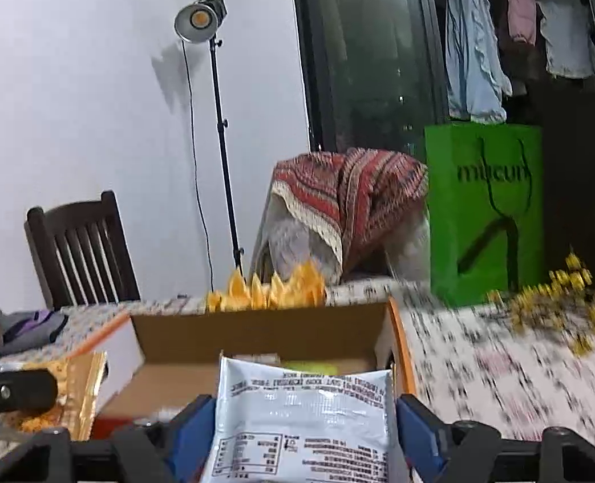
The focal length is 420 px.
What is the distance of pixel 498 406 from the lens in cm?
33.9

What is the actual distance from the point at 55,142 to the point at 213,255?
1.018 meters

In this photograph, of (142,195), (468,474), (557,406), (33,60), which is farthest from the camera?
(142,195)

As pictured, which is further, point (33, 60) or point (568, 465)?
point (33, 60)

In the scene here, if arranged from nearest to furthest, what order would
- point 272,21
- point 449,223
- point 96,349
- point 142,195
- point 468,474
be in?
point 468,474
point 96,349
point 449,223
point 142,195
point 272,21

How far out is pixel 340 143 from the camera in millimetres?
2076

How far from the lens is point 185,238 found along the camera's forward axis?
1.917 m

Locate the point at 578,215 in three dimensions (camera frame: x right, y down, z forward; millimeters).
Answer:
(408, -53, 523)

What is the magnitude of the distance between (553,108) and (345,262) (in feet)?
2.502

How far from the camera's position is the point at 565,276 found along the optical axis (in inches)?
17.05

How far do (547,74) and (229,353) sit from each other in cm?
301.5

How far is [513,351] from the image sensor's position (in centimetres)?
43.8

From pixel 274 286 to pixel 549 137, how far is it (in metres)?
0.489

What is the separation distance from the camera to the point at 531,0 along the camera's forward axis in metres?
2.095

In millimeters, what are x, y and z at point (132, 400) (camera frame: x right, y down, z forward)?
(-187, 173, 426)

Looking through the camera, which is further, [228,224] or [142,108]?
[228,224]

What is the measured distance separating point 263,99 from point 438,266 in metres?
1.475

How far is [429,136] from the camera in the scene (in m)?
0.619

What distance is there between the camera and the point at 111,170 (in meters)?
1.341

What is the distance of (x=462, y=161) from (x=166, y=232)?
1414mm

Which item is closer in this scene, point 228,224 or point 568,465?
point 568,465

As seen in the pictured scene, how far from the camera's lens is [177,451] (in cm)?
9.3

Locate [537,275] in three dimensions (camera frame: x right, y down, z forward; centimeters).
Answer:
(38.1, 4.3, 60.0)
